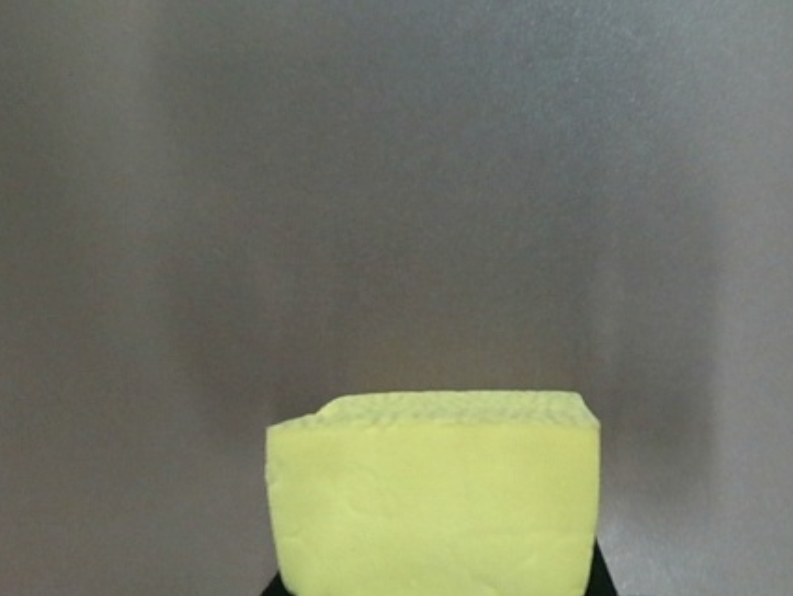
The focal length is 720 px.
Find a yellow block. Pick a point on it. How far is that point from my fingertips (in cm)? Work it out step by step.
Where the fingertips would meet: at (450, 556), depth ≈ 16.4 cm
Yellow block: at (432, 514), depth ≈ 12.3 cm
Ahead = object depth − fingertip depth = 12.3 − 16.4 = -4.1 cm
Right of the fingertips ≈ 0.0 cm
Down from the fingertips ≈ -2.2 cm
Straight-line distance = √(ahead² + right² + down²) = √((-4.1)² + 0.0² + (-2.2)²) = 4.7 cm
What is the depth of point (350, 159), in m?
0.188
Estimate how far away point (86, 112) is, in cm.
19.2
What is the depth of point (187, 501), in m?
0.186
